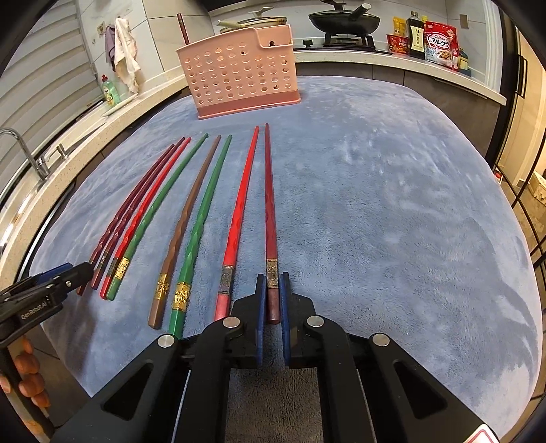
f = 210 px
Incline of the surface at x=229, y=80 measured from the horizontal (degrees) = 90
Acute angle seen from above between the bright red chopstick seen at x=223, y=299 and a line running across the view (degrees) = 84
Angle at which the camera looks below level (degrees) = 50
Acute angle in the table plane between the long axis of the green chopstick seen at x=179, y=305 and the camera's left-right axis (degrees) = 81
